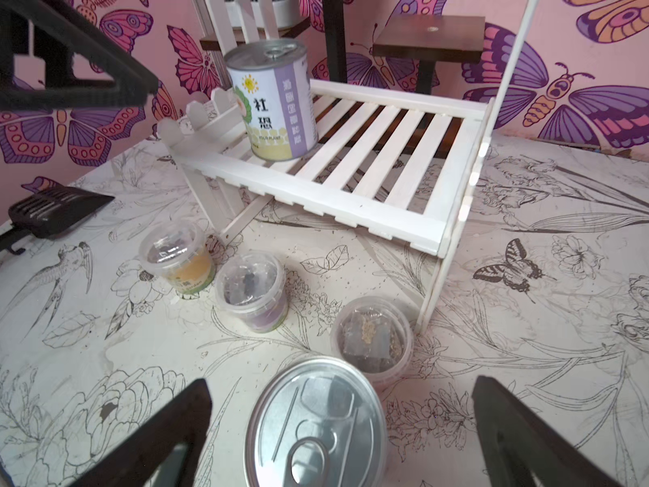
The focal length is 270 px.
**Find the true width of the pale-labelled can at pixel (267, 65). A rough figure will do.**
Approx. 7 cm.

